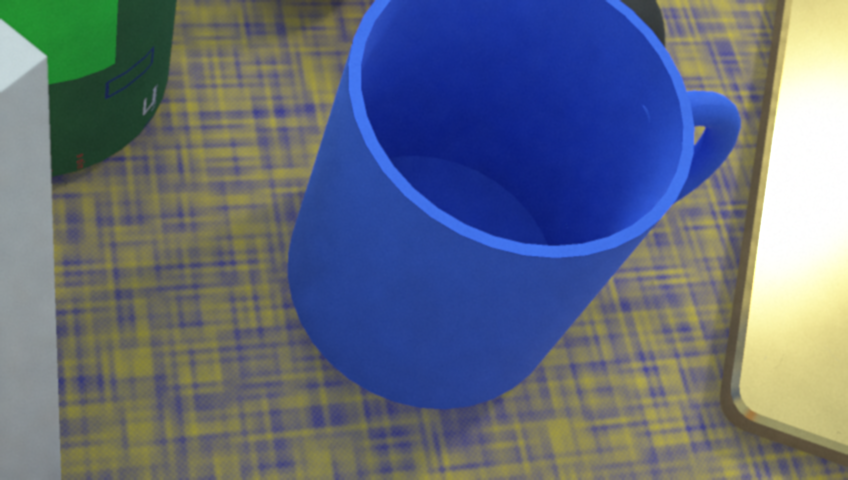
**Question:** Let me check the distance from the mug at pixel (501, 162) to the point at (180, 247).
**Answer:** about 10.6 centimeters

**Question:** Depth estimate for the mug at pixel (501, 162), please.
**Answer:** about 40.8 centimeters

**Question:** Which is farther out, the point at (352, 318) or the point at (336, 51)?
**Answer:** the point at (336, 51)

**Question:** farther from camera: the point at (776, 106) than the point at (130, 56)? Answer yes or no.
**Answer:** yes

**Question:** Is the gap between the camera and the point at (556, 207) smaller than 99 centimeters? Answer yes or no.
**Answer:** yes

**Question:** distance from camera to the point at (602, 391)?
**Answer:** about 39.5 centimeters

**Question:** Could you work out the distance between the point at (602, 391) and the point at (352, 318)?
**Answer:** about 9.3 centimeters

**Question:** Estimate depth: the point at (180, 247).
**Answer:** about 38.4 centimeters

